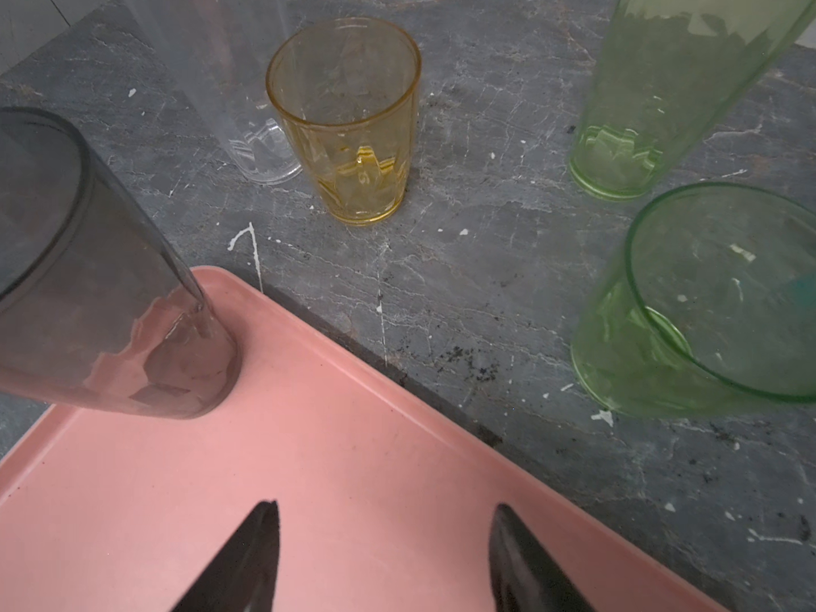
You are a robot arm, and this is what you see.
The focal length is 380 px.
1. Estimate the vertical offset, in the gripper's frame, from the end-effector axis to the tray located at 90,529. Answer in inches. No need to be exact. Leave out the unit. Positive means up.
-4
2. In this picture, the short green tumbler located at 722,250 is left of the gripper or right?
right
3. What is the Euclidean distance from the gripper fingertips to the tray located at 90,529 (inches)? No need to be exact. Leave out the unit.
8
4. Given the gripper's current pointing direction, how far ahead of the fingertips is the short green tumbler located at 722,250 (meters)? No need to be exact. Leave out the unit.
0.10
